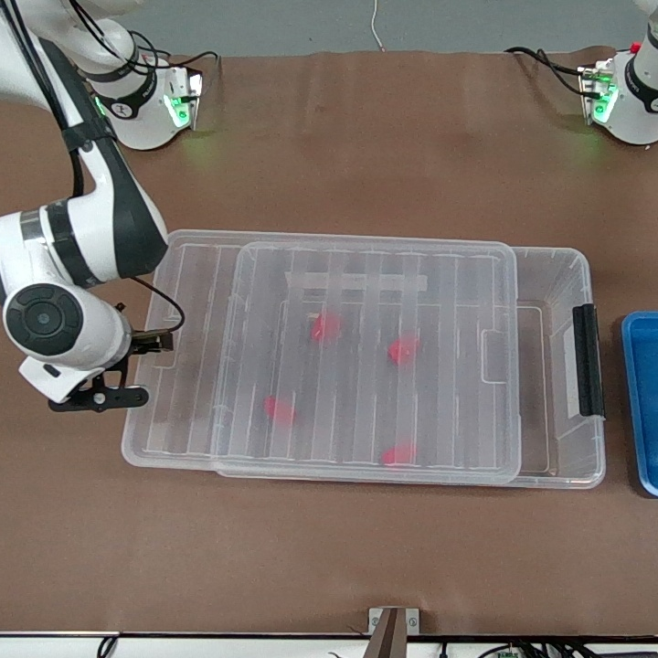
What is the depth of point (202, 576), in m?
0.999
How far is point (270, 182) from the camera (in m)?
1.276
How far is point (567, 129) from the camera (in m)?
1.316
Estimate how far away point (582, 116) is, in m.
1.316
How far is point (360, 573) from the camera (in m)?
0.997
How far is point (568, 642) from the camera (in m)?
0.947
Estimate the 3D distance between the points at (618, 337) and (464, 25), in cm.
192.2
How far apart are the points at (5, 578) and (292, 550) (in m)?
0.491
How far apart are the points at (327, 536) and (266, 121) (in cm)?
89.9
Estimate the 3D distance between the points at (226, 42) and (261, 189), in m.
1.566
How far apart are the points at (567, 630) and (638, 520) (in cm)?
22.0
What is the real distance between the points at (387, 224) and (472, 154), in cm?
25.2
